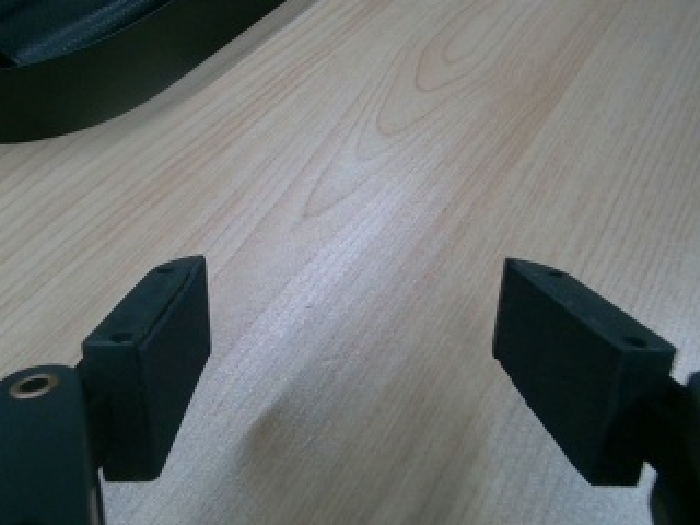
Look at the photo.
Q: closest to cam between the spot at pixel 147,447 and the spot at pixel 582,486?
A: spot at pixel 147,447
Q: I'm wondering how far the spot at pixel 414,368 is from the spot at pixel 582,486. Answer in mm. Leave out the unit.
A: 44
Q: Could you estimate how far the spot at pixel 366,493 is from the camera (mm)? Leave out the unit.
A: 109
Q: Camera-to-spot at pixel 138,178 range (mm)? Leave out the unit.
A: 167
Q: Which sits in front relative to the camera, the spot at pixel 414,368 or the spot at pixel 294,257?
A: spot at pixel 414,368
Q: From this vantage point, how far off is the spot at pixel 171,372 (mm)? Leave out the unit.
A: 76
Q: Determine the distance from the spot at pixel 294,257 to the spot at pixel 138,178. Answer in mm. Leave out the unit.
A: 70
